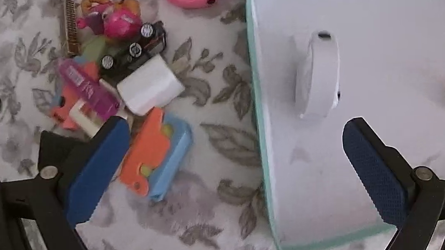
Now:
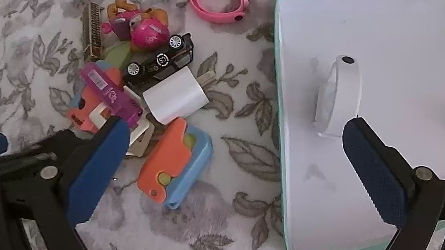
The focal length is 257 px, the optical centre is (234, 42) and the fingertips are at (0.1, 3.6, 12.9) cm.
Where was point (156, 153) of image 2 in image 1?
[136, 145]
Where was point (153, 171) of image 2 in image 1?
[134, 163]
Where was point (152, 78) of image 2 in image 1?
[127, 70]
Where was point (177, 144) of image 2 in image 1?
[155, 134]
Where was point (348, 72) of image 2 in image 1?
[325, 48]
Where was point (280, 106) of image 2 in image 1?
[255, 88]
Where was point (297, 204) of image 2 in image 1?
[283, 190]
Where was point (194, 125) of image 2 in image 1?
[171, 114]
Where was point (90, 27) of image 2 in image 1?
[66, 24]
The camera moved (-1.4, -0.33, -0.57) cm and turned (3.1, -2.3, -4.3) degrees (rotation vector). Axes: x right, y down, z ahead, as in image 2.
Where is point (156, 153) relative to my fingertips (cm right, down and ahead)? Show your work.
Same point in image 1: (136, 145)
Lens distortion: too large to triangulate
Estimated depth ≈ 18.1 cm
Right of the camera ≈ -6.1 cm
Down from the camera ≈ 8.7 cm
From the fingertips = (right, down, depth) - fingertips = (-6.1, 8.7, 18.1) - (0.1, 3.6, 12.9) = (-6.2, 5.1, 5.2) cm
Between the fingers? no
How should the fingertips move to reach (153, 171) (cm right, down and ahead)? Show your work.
Same point in image 1: (134, 163)
Lens distortion: too large to triangulate
Estimated depth ≈ 17.4 cm
Right of the camera ≈ -6.3 cm
Down from the camera ≈ 10.0 cm
From the fingertips = (right, down, depth) - fingertips = (-6.3, 10.0, 17.4) - (0.1, 3.6, 12.9) = (-6.4, 6.4, 4.5) cm
Between the fingers? no
